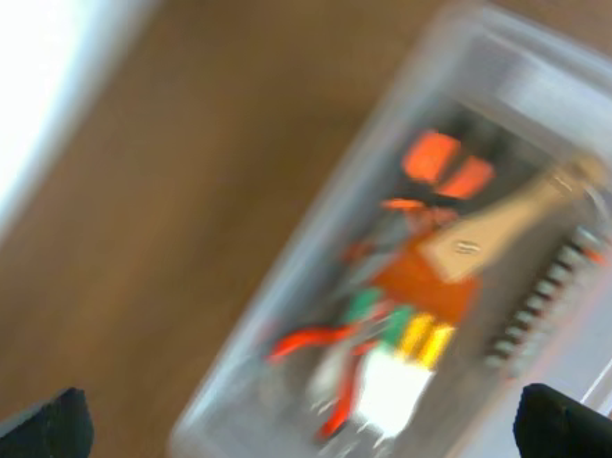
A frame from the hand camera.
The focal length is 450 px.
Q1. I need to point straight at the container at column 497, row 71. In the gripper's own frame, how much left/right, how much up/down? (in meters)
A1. right: 0.125 and up: 0.049

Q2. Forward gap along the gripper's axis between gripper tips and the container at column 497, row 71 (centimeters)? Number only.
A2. 24.5

